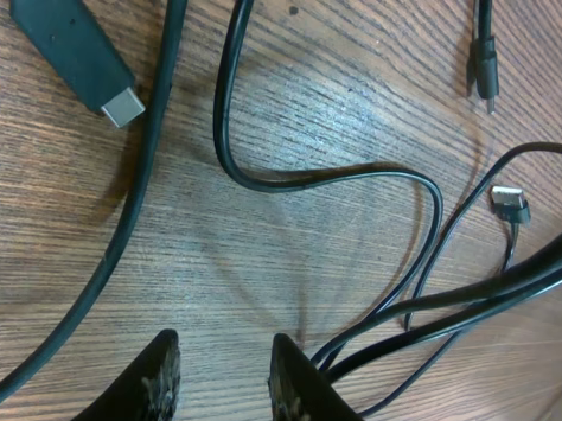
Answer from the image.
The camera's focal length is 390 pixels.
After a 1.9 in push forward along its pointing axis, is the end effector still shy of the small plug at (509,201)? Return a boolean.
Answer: True
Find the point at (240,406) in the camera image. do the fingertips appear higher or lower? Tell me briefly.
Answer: The fingertips are higher in the camera image.
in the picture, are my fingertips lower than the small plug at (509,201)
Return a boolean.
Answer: True.
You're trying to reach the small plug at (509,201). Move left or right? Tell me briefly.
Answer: The small plug at (509,201)? right.
